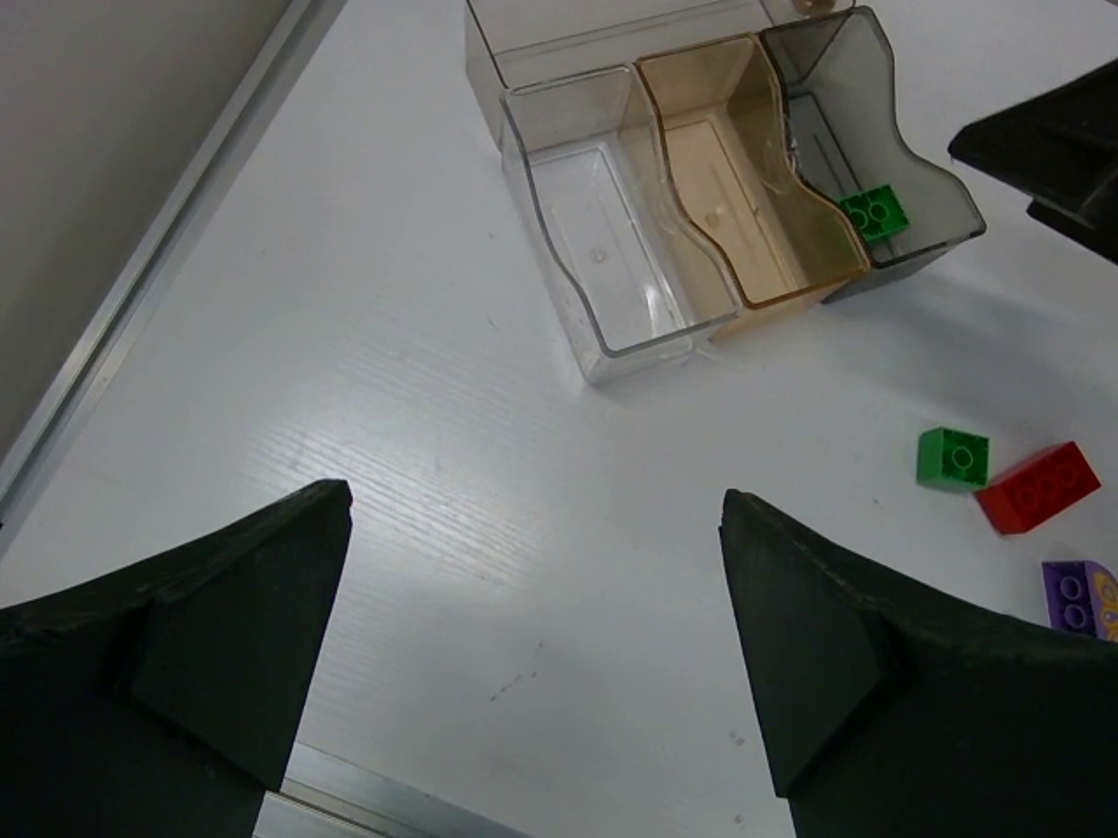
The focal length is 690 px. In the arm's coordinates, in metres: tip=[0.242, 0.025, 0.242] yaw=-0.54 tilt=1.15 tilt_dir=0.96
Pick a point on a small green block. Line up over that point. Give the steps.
Small green block: at (952, 461)
Where the gripper would land: (482, 566)
Gap right in the image ≈ 0.272 m
Gap up in the image ≈ 0.062 m
Image right, in the arm's axes = (cos(yaw), sin(yaw)) = (cos(-0.54), sin(-0.54)) = (0.858, -0.514)
Image up, in the arm's axes = (-sin(yaw), cos(yaw)) = (0.514, 0.858)
Move = gap right · image right + gap up · image up = 0.272 · (0.858, -0.514) + 0.062 · (0.514, 0.858) = (0.265, -0.087) m
New position = tip + move = (0.242, 0.025) + (0.265, -0.087) = (0.507, -0.062) m
Length of the move = √(0.265² + (-0.087)²) = 0.279 m
Lined up before the move (within 0.02 m)? 0.279 ≥ 0.02, so no
